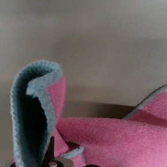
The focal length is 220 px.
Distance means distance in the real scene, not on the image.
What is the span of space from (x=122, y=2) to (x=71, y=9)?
0.04 metres

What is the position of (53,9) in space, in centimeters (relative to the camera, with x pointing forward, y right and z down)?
(18.3, -2.6, -6.3)

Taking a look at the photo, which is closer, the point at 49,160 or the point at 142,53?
the point at 49,160

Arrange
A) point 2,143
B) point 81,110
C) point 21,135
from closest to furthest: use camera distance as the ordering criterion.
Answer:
1. point 21,135
2. point 81,110
3. point 2,143

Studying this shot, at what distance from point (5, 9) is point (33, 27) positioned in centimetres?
3.1

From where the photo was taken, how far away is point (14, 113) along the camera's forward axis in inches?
4.19

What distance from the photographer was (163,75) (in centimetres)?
19.5

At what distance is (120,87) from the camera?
0.20m

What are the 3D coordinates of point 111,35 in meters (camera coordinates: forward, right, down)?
(0.186, 0.023, -0.040)

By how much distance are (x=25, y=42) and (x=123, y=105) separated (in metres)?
0.11

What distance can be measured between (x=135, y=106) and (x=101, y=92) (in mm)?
34

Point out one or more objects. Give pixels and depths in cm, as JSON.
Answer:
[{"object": "cloth", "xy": [142, 145], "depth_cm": 19.2}]

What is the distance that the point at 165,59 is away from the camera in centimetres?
18.9

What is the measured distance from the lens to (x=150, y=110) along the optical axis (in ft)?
0.65

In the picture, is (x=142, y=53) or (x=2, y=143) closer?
(x=142, y=53)

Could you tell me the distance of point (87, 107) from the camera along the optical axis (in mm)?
217

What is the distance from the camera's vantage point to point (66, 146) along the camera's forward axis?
200 mm

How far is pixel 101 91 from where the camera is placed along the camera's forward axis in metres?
0.21
